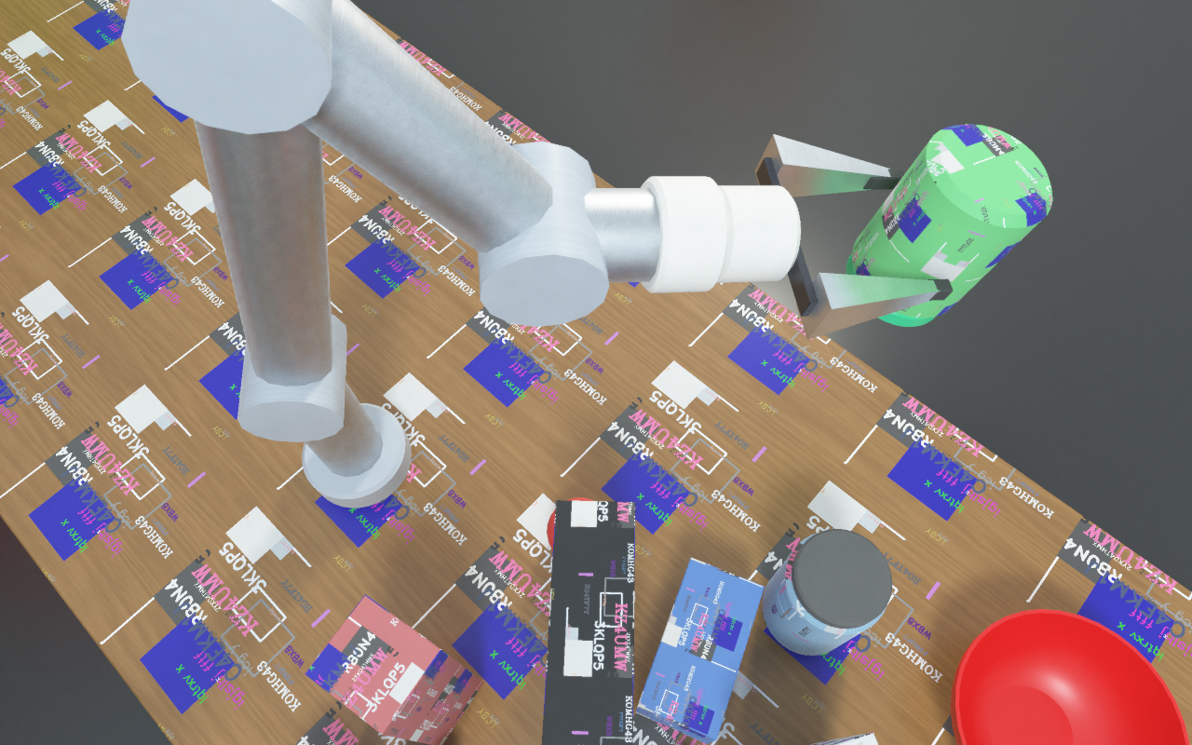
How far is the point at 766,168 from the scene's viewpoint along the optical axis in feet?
1.812

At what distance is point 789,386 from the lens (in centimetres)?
84.6

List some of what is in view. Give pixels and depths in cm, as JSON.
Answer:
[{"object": "jar", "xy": [954, 215], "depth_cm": 49.7}]

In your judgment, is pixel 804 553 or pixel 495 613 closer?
pixel 804 553

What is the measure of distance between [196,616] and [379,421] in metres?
0.246

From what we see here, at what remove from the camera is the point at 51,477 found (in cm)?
81.6

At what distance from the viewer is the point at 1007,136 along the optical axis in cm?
52.3

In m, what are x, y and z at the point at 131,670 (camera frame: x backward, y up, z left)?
(-0.728, -0.272, 0.425)

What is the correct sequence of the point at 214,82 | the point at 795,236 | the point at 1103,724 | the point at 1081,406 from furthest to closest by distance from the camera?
the point at 1081,406 → the point at 1103,724 → the point at 795,236 → the point at 214,82

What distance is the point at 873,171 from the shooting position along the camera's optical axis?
0.568 meters

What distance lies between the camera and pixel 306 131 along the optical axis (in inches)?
15.62

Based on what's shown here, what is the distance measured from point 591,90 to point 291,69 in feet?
5.641

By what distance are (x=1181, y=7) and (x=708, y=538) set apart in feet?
7.166

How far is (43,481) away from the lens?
2.670 feet

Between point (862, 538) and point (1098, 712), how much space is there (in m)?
0.277

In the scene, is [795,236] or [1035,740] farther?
[1035,740]

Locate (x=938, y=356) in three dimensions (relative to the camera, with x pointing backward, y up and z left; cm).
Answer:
(-159.6, 3.3, -68.7)

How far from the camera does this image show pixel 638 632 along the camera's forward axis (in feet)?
2.408
